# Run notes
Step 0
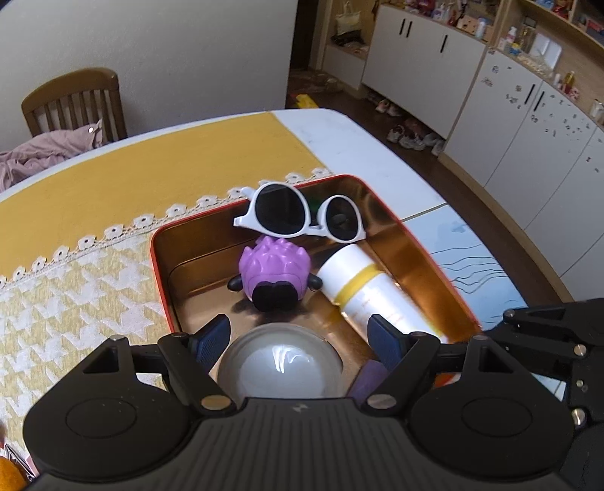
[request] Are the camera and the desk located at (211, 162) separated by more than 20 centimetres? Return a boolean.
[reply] True
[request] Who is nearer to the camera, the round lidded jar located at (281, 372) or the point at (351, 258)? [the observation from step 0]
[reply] Comparing the round lidded jar located at (281, 372) and the point at (351, 258), the smaller distance from the camera belongs to the round lidded jar located at (281, 372).
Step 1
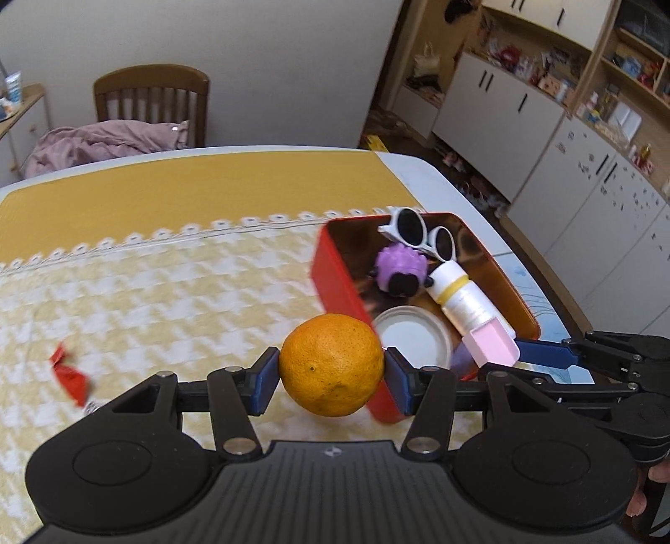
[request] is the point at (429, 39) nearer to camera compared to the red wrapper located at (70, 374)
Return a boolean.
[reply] False
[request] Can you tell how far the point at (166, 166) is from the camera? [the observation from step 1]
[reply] The camera is separated from the point at (166, 166) by 39.6 centimetres.
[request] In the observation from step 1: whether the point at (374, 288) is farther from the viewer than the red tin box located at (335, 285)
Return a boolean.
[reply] True
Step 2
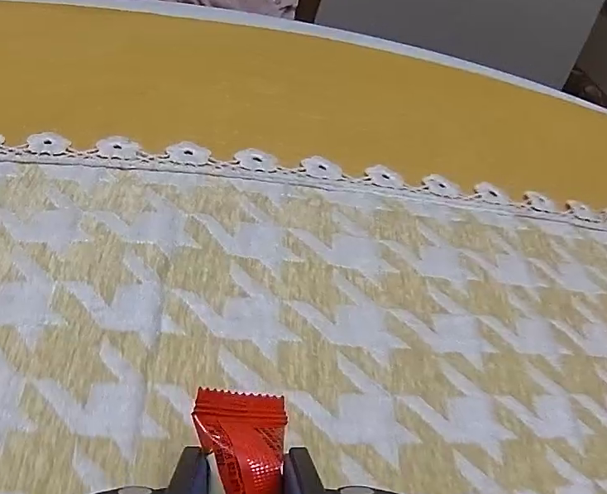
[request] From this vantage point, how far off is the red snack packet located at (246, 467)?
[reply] The z-distance from the camera to the red snack packet located at (246, 467) is 13.5 centimetres.
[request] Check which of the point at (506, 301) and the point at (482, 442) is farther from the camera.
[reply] Of the two, the point at (506, 301) and the point at (482, 442), the farther is the point at (506, 301).
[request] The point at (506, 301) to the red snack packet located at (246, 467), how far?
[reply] The estimated distance from the red snack packet located at (246, 467) to the point at (506, 301) is 19.5 centimetres.
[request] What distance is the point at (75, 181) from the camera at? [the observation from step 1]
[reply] The point at (75, 181) sits 33.7 centimetres from the camera.
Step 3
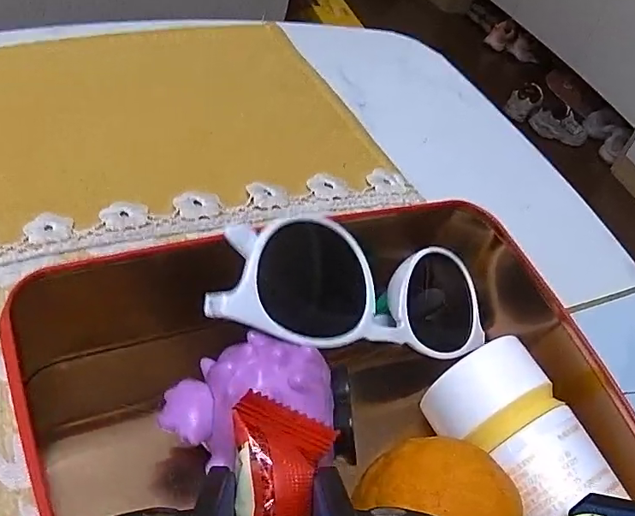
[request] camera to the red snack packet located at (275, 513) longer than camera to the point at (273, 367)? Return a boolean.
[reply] False
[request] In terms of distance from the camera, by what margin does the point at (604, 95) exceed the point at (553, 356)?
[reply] The point at (604, 95) is more remote from the camera than the point at (553, 356) by 171.3 centimetres.
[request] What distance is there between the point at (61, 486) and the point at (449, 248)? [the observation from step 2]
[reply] From the point at (61, 486) to the point at (449, 248) it is 21.6 centimetres.
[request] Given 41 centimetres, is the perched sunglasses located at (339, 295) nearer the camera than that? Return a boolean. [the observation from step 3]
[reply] True
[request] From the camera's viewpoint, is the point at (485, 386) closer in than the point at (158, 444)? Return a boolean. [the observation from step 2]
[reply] False
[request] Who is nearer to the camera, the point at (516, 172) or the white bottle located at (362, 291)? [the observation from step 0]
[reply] The nearer to the camera, of the point at (516, 172) and the white bottle located at (362, 291), is the white bottle located at (362, 291).
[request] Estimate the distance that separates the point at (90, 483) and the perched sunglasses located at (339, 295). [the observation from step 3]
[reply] The point at (90, 483) and the perched sunglasses located at (339, 295) are 10.6 centimetres apart.
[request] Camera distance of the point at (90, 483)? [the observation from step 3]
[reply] The distance between the lens and the point at (90, 483) is 19.8 centimetres.
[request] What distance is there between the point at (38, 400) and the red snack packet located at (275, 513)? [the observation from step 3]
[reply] The distance of the point at (38, 400) from the red snack packet located at (275, 513) is about 11.6 centimetres.
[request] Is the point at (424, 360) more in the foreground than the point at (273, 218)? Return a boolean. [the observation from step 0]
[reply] True
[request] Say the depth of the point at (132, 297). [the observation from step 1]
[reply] The point at (132, 297) is at a depth of 26.0 centimetres.
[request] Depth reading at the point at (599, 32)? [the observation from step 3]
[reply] The camera sees the point at (599, 32) at a depth of 189.5 centimetres.
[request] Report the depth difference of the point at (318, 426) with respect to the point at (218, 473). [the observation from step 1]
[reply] The point at (318, 426) is farther from the camera than the point at (218, 473) by 17.9 centimetres.
